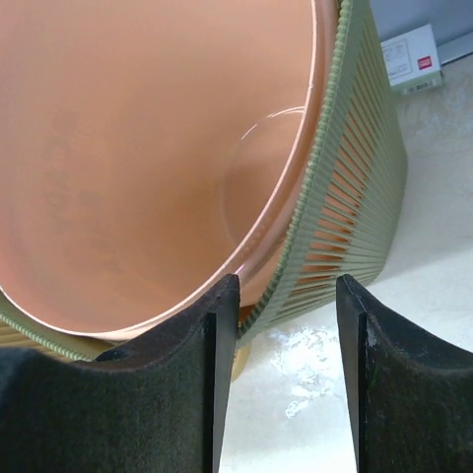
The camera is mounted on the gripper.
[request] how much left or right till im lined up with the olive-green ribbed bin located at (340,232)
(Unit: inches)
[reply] right: 1.1 inches
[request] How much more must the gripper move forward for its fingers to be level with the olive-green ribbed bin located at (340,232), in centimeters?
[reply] around 4.9 centimeters
